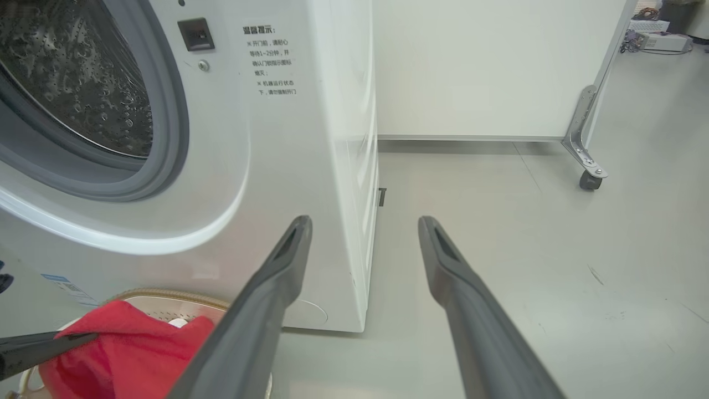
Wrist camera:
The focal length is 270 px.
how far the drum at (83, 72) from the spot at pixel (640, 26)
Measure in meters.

approx 3.570 m

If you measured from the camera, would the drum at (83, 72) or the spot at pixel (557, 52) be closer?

Should be the drum at (83, 72).

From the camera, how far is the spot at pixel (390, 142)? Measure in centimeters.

About 104.8 cm from the camera.

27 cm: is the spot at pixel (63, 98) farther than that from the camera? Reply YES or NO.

YES

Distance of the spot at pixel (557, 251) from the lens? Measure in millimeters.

That's 586 mm.

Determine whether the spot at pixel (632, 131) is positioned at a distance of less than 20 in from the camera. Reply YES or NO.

NO

